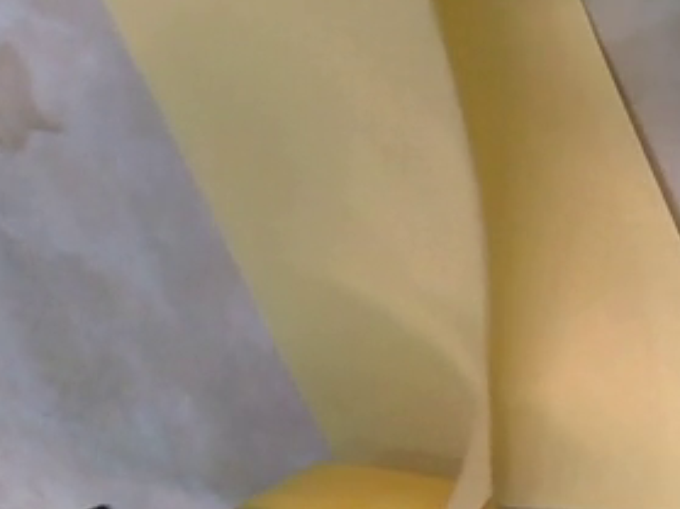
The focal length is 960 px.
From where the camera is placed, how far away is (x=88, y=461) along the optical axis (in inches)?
12.52

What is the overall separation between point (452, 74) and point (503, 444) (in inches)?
2.65

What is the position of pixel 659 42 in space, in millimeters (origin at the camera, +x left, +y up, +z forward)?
(-39, 26, 114)

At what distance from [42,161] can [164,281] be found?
0.048m

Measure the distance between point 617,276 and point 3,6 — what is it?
159mm

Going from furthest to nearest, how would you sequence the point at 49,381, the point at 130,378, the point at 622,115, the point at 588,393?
the point at 49,381 > the point at 130,378 > the point at 588,393 > the point at 622,115

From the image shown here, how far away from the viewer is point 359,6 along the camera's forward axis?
146mm

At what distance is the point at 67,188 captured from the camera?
24.2 cm

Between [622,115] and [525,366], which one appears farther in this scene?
[525,366]

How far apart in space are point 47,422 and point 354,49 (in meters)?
0.224

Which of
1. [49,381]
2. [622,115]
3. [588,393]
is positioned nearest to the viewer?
[622,115]

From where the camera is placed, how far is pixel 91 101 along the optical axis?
0.702 feet

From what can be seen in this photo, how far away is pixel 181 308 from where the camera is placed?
8.96 inches

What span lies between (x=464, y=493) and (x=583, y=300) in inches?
1.96

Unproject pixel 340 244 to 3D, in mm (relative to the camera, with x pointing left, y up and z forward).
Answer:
(0, 2, 175)

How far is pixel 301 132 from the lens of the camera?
16.8cm

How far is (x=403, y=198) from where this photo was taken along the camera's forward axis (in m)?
0.158

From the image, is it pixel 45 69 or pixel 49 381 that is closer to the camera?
pixel 45 69

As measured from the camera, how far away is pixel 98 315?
10.29 inches

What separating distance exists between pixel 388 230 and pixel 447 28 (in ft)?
0.132

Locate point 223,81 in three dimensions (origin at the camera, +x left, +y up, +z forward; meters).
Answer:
(0.022, 0.032, 0.178)

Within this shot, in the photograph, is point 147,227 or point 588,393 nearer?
point 588,393

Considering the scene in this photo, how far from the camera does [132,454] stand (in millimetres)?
289
